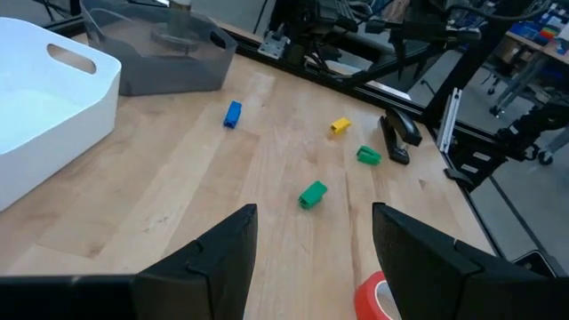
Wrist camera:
Relative to my fingers, the white bin near 58,99 is on my left.
Relative to my fingers, the grey bin near 179,66 is on my left.
The TCP, moving up or down in the tool frame to center on the white bin near 58,99, needs to go 1.0 cm up.
The fingertips would come level with the white bin near 58,99 after a forward move of 25.4 cm.
The axial distance from the jaws to the grey bin near 179,66 is 34.1 cm.
To face the grey bin near 179,66 head-on, the arm should shift in its camera frame up.
